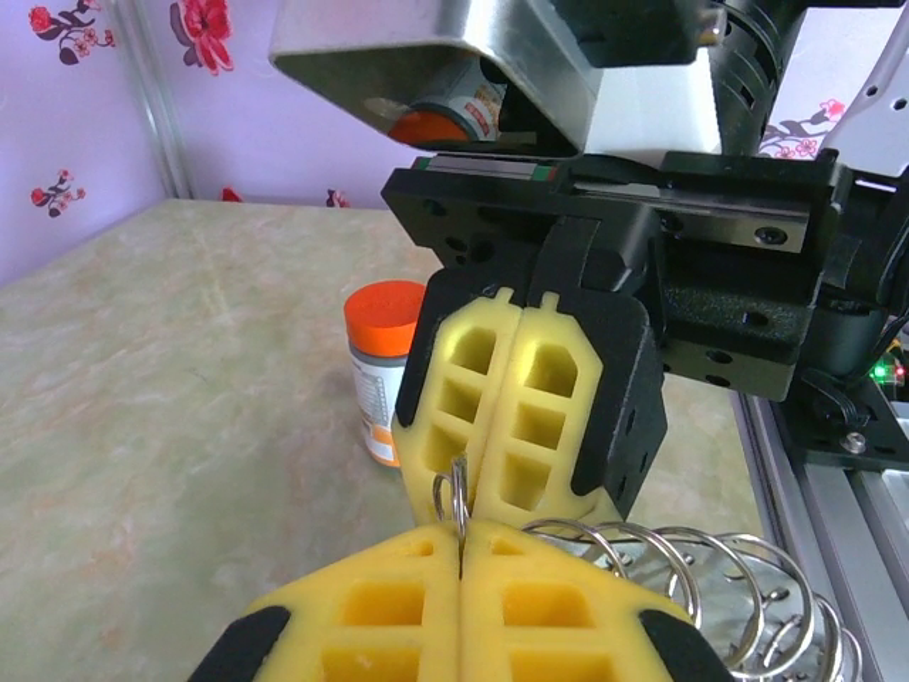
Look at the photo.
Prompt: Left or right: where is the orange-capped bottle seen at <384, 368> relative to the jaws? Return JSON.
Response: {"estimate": "left"}

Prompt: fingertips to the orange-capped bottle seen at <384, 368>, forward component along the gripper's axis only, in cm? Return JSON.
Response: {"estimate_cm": 18.6}

